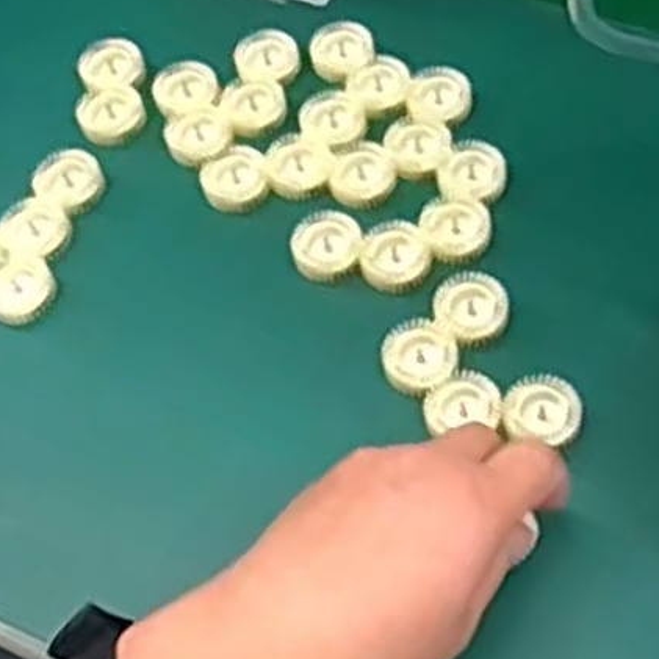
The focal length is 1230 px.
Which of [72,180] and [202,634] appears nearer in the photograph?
[202,634]

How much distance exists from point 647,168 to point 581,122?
0.144 feet

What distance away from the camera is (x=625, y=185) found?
0.558 meters

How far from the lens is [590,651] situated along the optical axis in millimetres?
466

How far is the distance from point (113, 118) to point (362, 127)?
125mm

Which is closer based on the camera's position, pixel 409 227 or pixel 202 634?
pixel 202 634

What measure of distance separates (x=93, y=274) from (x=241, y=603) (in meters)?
0.236

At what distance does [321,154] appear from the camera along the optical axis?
1.920 ft

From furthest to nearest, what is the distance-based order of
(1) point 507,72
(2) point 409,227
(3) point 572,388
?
(1) point 507,72 → (2) point 409,227 → (3) point 572,388

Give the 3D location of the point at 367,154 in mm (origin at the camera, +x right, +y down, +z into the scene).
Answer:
(18, -83, 582)

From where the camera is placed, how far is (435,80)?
59.7cm

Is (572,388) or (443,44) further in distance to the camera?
(443,44)

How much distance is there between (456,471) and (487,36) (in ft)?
1.016

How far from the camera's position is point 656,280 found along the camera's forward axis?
1.721 feet

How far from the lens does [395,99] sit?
1.968ft

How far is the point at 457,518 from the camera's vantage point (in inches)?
15.32

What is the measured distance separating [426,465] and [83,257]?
0.792 ft

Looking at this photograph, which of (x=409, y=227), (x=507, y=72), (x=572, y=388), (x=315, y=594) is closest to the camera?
(x=315, y=594)

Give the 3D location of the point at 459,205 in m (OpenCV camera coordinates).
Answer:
(0.059, -0.057, 0.558)

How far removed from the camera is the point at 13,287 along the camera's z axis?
565mm

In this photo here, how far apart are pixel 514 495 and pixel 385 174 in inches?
8.58

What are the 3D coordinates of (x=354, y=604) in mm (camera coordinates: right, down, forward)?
(8, 84, 382)

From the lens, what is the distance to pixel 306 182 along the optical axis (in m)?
0.583
